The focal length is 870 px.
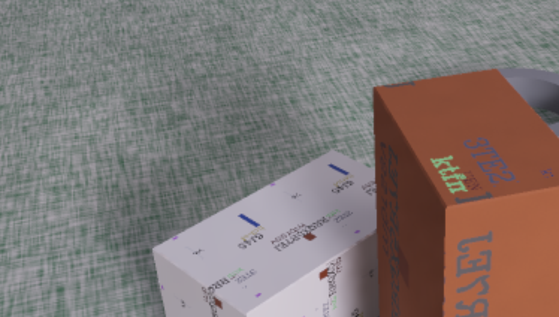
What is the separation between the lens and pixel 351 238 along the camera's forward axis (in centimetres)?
41.6

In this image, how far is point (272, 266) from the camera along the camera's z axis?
40.3cm

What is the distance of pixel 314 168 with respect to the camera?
0.47 m

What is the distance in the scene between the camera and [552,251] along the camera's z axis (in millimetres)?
310

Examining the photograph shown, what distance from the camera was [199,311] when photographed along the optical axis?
1.355 feet
